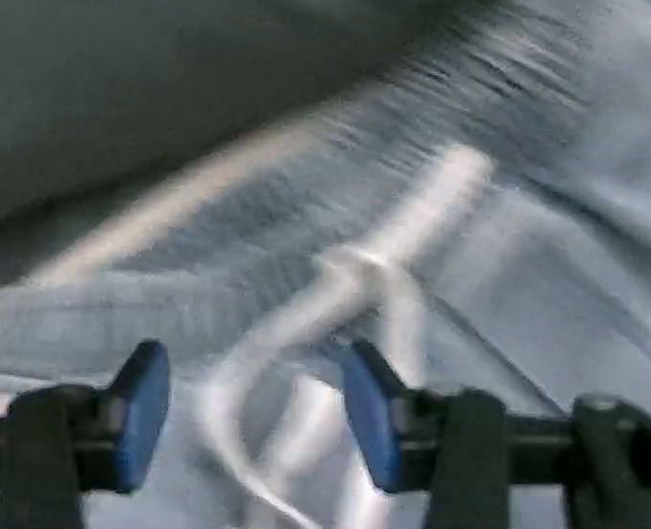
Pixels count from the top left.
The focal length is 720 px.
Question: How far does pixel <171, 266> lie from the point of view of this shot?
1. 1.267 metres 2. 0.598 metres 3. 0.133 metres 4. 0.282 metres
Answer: 4

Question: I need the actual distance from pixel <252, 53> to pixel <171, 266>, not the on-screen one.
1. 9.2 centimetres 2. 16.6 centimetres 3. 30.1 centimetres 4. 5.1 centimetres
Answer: 1

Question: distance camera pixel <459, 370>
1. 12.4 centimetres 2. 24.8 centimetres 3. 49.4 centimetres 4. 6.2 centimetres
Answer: 2

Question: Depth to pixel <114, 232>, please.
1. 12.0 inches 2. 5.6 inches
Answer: 1

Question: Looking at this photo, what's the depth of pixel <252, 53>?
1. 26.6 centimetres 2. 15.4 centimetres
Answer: 1

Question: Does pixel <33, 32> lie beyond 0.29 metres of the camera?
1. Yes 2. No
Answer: 2

